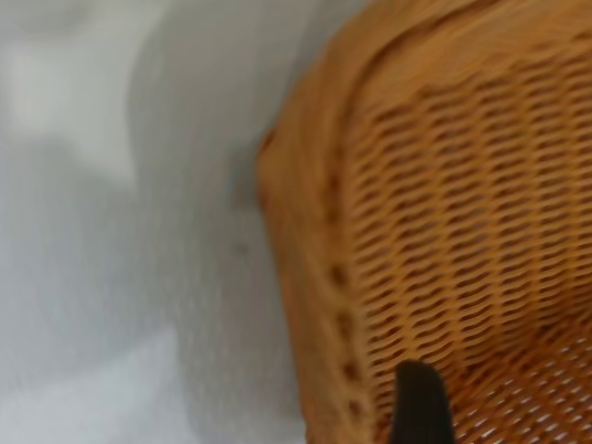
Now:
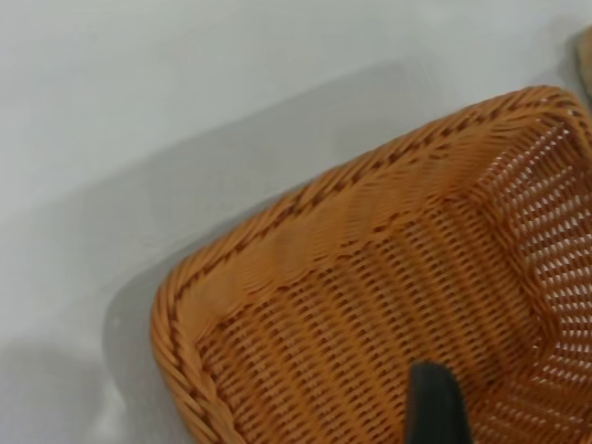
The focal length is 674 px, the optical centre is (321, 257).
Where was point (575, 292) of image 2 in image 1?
out of view
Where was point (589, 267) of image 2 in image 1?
out of view
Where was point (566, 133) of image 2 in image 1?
out of view
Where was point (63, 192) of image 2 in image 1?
out of view
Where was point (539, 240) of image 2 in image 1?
out of view
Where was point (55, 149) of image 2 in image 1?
out of view
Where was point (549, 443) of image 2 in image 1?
out of view
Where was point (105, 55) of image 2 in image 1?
out of view
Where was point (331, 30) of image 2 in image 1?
out of view
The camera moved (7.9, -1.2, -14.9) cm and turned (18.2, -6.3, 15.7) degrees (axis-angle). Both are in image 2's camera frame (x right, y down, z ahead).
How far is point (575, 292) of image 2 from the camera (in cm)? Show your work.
In image 1: out of view, so can't triangulate
Depth by eye ~ 45.3 cm
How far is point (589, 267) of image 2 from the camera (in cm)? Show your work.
In image 1: out of view, so can't triangulate
Depth by eye ~ 43.9 cm
